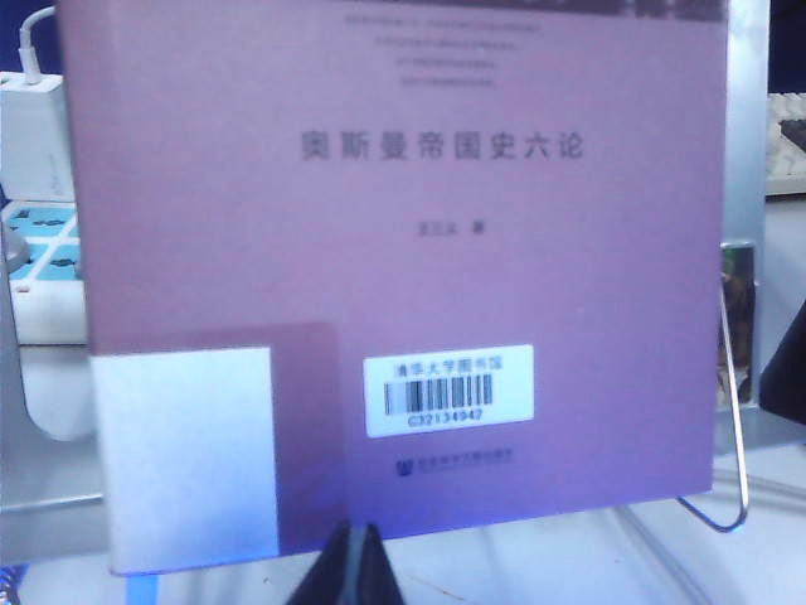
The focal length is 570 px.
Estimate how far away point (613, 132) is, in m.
0.14
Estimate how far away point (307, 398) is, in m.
0.12
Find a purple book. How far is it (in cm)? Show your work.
Location: (403, 251)
Edges: (86, 288), (718, 288)
Apparent span = 718 - 86 = 632 px
Physical span ≈ 14.7 cm
Distance = focal length · physical span / apparent span = 570 · 14.7 / 632 = 13.3 cm
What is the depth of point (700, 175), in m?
0.14
